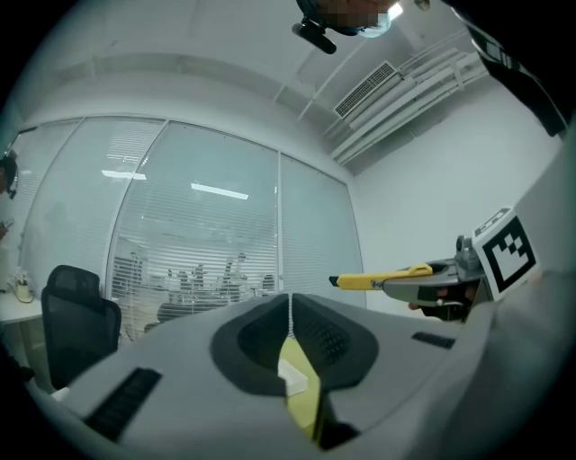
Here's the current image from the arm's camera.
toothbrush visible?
No

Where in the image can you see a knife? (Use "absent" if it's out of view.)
378,281

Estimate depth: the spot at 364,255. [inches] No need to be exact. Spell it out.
Fifty-seven inches

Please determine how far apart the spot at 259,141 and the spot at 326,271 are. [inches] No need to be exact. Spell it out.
Fifty-three inches

